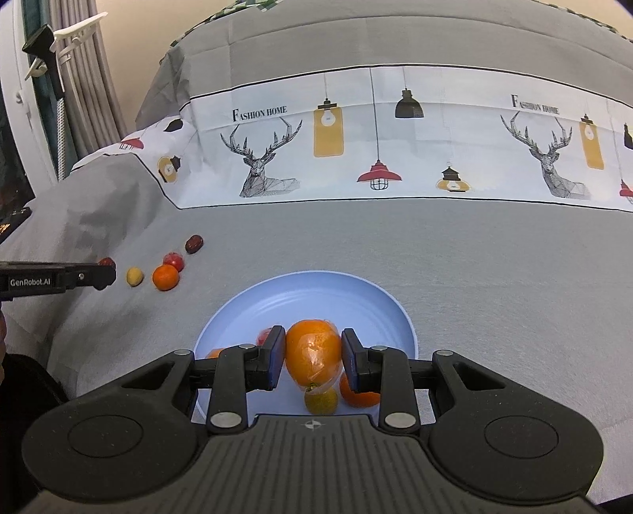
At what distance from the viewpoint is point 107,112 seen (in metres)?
0.805

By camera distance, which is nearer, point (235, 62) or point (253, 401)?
point (253, 401)

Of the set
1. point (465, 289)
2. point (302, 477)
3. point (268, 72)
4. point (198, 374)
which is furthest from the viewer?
point (268, 72)

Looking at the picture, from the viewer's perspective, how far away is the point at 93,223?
396mm

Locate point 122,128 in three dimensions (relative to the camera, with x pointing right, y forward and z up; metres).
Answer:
(-0.760, 0.898, 0.539)

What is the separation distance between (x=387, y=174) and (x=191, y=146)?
1.531ft

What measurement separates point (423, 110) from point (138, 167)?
1.908 ft

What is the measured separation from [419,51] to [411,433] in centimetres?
66.9

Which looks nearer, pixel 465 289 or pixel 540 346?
pixel 540 346

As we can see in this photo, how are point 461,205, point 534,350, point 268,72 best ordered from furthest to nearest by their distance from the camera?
point 268,72
point 461,205
point 534,350

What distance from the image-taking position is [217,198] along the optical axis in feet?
1.940

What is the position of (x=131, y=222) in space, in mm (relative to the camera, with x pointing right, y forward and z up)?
(-350, 487, 81)

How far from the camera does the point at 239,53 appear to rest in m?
0.552

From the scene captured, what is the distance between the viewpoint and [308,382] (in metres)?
0.126

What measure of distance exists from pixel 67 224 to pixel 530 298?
0.643 metres

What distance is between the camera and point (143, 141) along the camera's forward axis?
547 millimetres

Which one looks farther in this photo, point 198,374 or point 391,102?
point 391,102

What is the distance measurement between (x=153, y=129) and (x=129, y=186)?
23.2cm

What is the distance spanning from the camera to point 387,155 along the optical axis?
540mm

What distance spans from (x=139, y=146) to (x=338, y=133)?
1.428 feet

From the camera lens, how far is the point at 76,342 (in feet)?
1.013

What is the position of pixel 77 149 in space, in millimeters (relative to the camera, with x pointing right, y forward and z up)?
(-803, 708, 390)

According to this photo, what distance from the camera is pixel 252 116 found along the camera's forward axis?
60.4 cm
